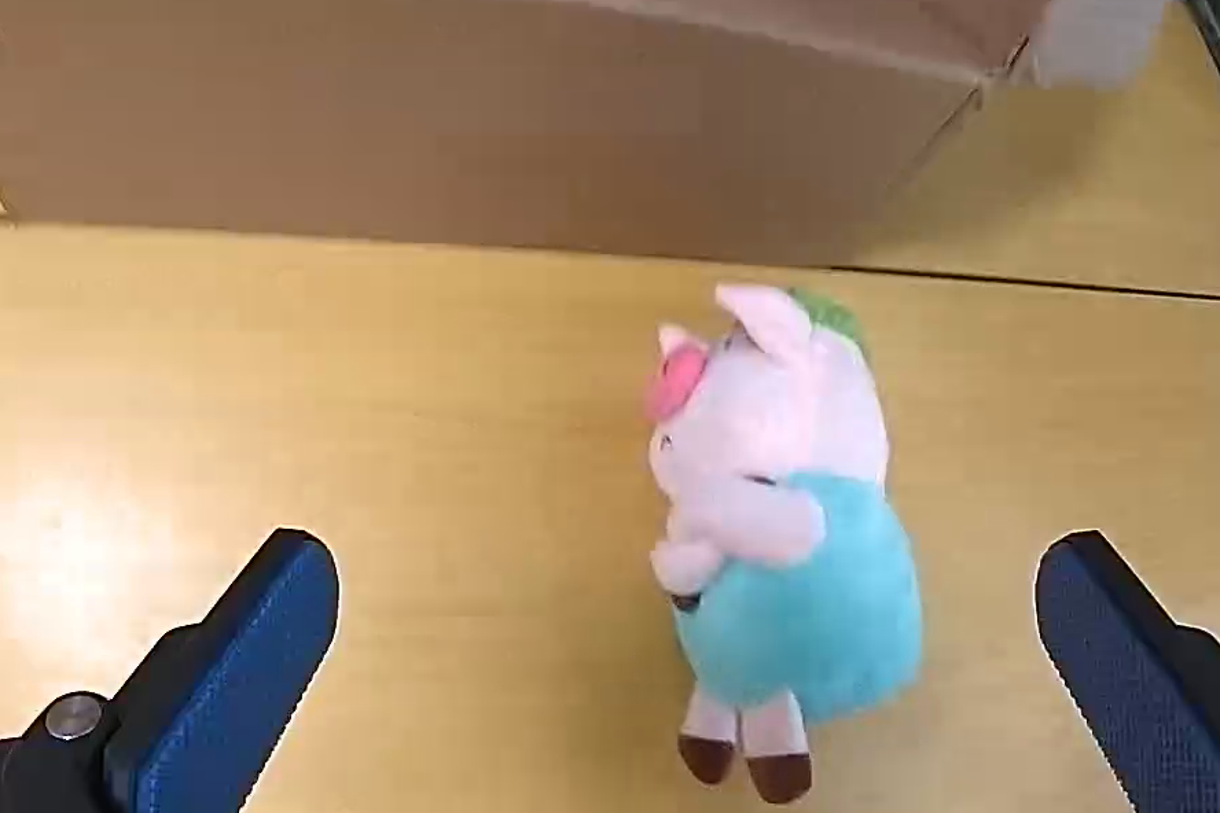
### Say whether the cardboard box seen at (580, 83) appears up or down from the pink plush pig seen at (786, 554) in the image.
up

### Moving the cardboard box seen at (580, 83) horizontally to reach the pink plush pig seen at (786, 554): right or left?
right

### Quick check: is the pink plush pig seen at (786, 554) too wide for fingers that open to 5 centimeters?
yes

